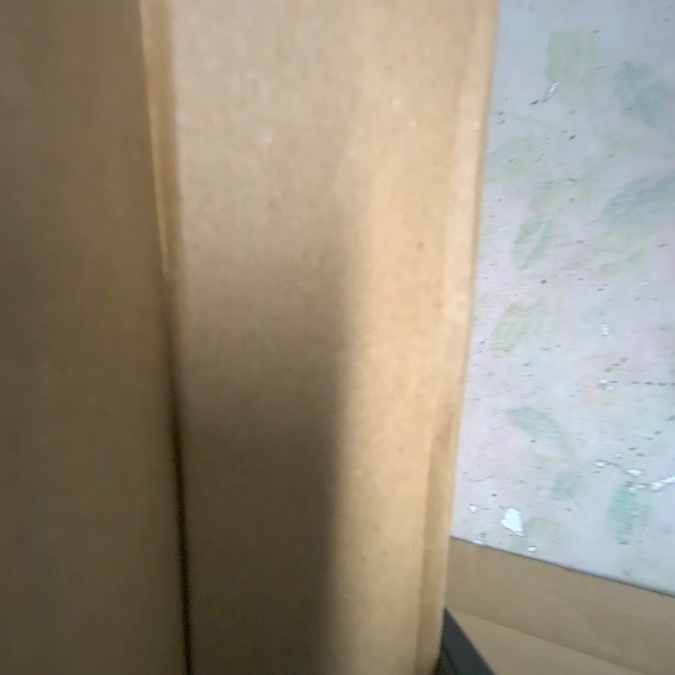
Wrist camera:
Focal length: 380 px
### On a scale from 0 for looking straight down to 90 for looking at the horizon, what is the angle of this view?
approx. 24°

